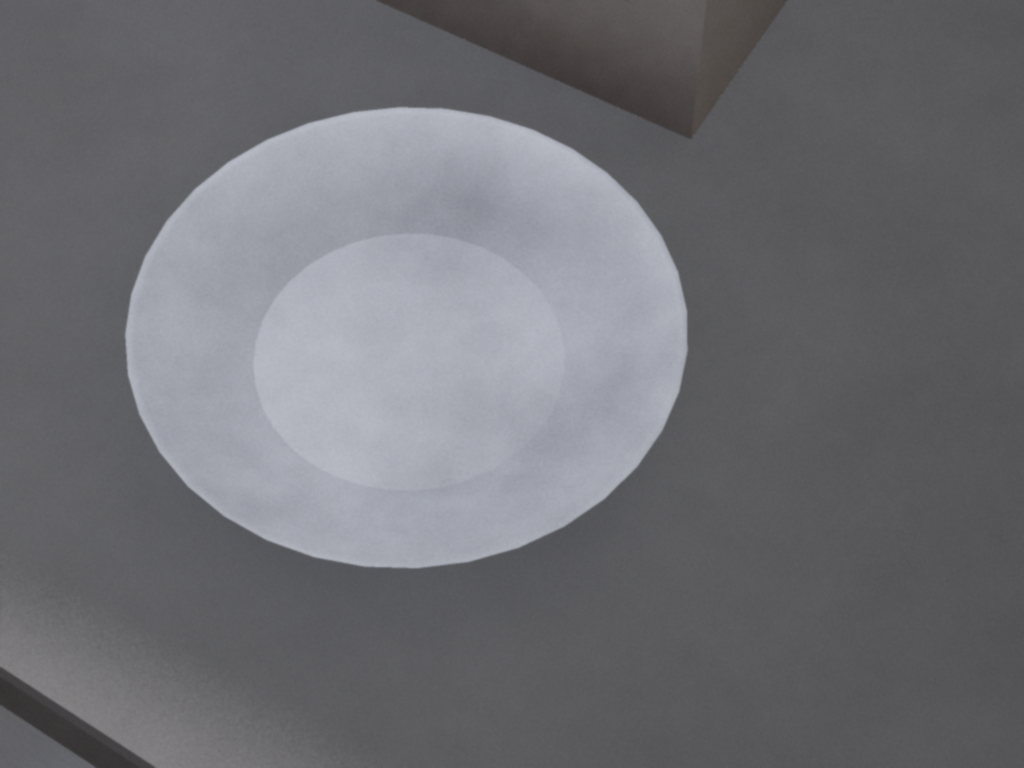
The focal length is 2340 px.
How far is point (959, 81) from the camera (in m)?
0.825
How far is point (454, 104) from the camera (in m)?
0.818
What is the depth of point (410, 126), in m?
0.784
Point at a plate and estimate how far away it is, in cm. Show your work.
Location: (406, 337)
Endpoints: (126, 338), (686, 338)
Apparent span = 686 - 126 = 560 px
Real span ≈ 17.5 cm
Distance from the camera = focal length · real span / apparent span = 2340 · 17.5 / 560 = 73.1 cm
